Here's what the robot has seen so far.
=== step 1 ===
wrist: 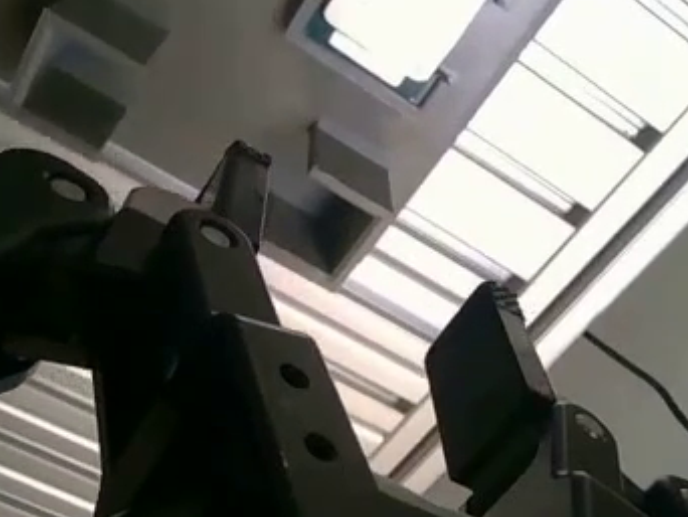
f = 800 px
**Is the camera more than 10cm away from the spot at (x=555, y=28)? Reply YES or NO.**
YES

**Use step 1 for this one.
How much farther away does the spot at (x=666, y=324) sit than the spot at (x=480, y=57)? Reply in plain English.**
Subtracting the depth of the spot at (x=480, y=57) from that of the spot at (x=666, y=324) gives 108.8cm.

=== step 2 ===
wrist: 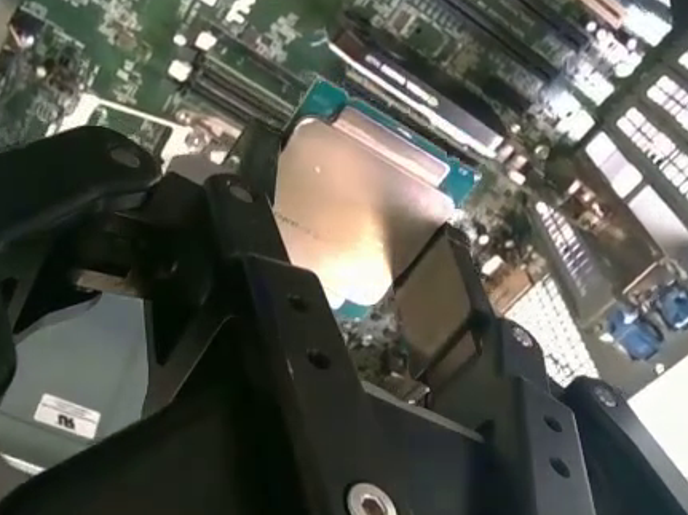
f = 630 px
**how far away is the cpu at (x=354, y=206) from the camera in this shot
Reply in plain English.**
The distance from the camera to the cpu at (x=354, y=206) is 14.4cm.

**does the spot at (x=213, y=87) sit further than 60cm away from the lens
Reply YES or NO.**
NO

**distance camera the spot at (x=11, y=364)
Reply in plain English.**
The estimated depth of the spot at (x=11, y=364) from the camera is 6.4cm.

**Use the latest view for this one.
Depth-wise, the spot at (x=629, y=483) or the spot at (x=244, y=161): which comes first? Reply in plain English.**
Between the spot at (x=244, y=161) and the spot at (x=629, y=483), the nearer to the camera turns out to be the spot at (x=629, y=483).

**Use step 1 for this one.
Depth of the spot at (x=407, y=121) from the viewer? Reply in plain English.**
The camera sees the spot at (x=407, y=121) at a depth of 29.3cm.

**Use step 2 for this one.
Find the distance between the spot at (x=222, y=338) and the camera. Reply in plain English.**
The image puts the spot at (x=222, y=338) at a depth of 8.9cm.

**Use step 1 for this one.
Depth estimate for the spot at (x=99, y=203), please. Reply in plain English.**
The camera sees the spot at (x=99, y=203) at a depth of 10.7cm.

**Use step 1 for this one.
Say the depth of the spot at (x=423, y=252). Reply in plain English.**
The camera sees the spot at (x=423, y=252) at a depth of 33.0cm.

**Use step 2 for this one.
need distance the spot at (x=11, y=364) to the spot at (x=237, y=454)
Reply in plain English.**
The segment joining the spot at (x=11, y=364) and the spot at (x=237, y=454) has a length of 2.6cm.

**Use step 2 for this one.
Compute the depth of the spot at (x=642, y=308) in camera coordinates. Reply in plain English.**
From the lens, the spot at (x=642, y=308) is about 27.5cm away.

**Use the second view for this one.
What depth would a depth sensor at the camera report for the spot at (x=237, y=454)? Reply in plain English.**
Relative to the camera, the spot at (x=237, y=454) sits at a depth of 7.2cm.

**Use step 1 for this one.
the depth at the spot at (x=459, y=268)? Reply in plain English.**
The depth of the spot at (x=459, y=268) is 33.4cm.

